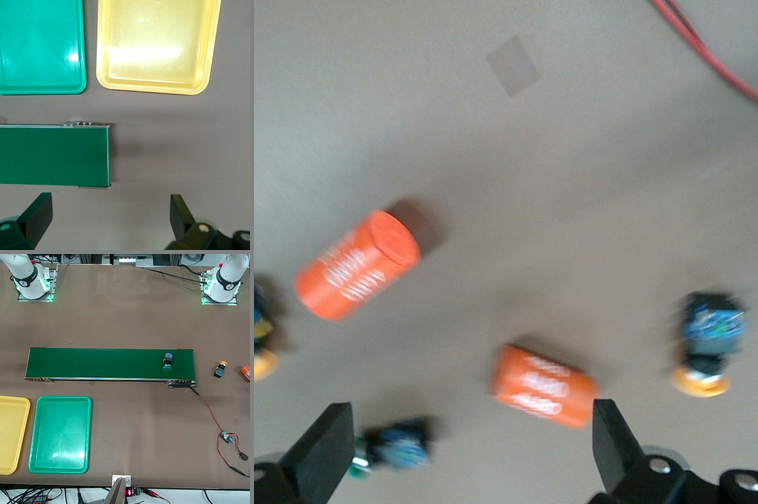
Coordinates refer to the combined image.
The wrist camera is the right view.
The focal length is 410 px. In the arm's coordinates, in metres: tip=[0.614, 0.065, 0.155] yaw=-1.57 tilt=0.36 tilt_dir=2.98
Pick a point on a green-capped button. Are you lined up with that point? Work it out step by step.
Green-capped button: pixel (398, 445)
Where the gripper would land: (500, 245)
Offset right in the image ≈ -0.095 m
Offset up in the image ≈ -0.189 m
Image right, in the arm's axes = (cos(yaw), sin(yaw)) = (cos(-1.57), sin(-1.57)) = (0.001, -1.000)
Image up, in the arm's axes = (-sin(yaw), cos(yaw)) = (1.000, 0.001)
Move = offset right × image right + offset up × image up = -0.095 × (0.001, -1.000) + (-0.189) × (1.000, 0.001) = (-0.189, 0.095) m
New position = tip + move = (0.614, 0.065) + (-0.189, 0.095) = (0.425, 0.160) m
Distance to move = √((-0.189)² + 0.095²) = 0.212 m
Lined up (within 0.02 m)? 0.212 ≥ 0.02, so no
